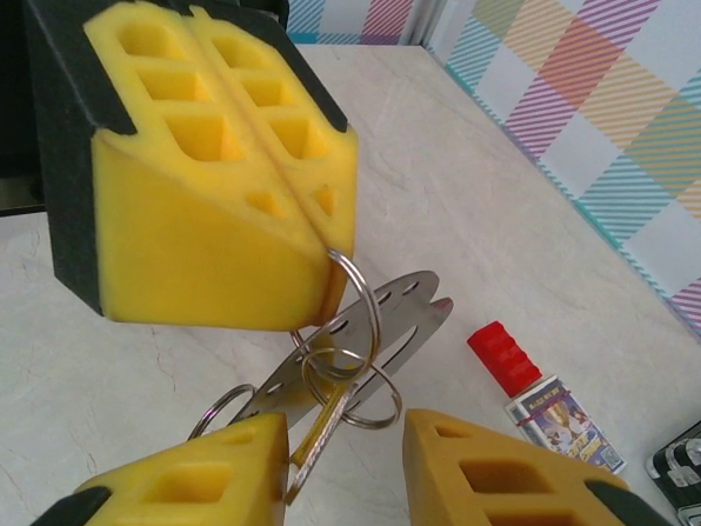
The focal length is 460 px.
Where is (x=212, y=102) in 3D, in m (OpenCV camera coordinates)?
(-0.023, -0.027, 0.077)

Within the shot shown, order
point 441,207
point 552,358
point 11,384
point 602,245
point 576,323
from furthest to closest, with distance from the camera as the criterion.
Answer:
point 602,245, point 441,207, point 576,323, point 552,358, point 11,384

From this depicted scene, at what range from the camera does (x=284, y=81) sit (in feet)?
0.302

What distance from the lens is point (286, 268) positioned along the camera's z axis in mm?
69

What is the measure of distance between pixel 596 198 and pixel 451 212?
24.2 centimetres

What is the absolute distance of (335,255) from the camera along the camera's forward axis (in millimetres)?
71

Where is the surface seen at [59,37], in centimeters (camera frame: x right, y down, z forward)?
(-4.5, -3.5, 6.9)

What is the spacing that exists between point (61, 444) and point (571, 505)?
0.331 meters

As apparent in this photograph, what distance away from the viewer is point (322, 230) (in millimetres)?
73

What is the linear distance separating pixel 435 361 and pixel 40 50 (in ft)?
1.277

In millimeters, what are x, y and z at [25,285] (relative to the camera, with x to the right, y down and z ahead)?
(-254, 17, 351)

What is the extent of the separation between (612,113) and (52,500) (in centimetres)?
70.6

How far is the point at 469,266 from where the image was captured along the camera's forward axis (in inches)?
19.94

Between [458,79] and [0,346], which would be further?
[458,79]

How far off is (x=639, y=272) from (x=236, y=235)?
2.225ft

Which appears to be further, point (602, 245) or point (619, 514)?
point (602, 245)

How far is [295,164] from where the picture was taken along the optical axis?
79 mm

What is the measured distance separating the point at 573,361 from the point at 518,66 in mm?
471

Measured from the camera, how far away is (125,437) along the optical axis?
1.009ft

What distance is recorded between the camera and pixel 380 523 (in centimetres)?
32.2

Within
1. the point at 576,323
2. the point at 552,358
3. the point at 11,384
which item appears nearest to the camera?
the point at 11,384

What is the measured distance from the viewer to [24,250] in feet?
1.209

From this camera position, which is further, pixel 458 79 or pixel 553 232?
pixel 458 79
